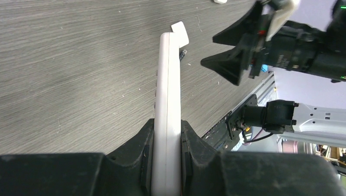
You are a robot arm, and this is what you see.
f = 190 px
Question: Which is nearer in depth, pixel <145, 121> or the white remote near <167, 90>? Tell me briefly.
Answer: The white remote near <167, 90>, I think.

Question: Compared with pixel <332, 79>, is pixel <183, 125> farther from the camera? Return a boolean.
Answer: false

Question: Looking at this photo, is pixel <167, 181> or pixel <295, 117> farther from where the picture was taken? Tell me briefly.
Answer: pixel <295, 117>

